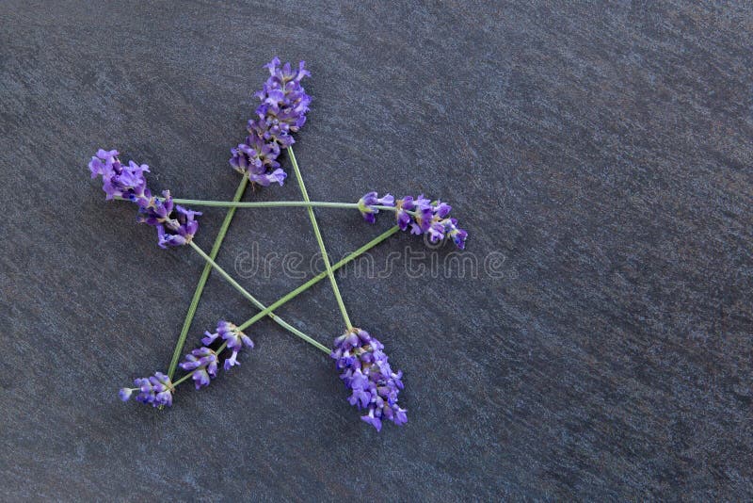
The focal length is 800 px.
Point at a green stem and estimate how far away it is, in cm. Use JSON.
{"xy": [270, 202], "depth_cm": 29.7}
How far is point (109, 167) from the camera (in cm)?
29.3
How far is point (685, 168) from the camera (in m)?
0.302
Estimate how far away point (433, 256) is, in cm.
30.6
